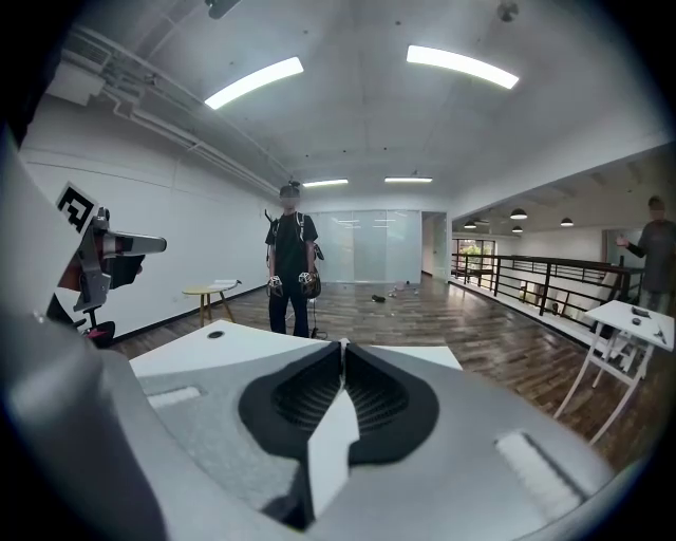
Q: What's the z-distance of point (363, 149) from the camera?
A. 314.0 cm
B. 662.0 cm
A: A
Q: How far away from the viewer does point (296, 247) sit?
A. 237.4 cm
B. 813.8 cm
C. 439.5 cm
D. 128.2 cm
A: D
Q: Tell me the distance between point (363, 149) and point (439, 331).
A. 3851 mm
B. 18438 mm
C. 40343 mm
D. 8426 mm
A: A
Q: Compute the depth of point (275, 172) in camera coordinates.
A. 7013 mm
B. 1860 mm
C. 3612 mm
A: C
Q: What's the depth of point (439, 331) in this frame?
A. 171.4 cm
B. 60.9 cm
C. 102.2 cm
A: A
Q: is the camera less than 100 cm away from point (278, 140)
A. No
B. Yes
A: A
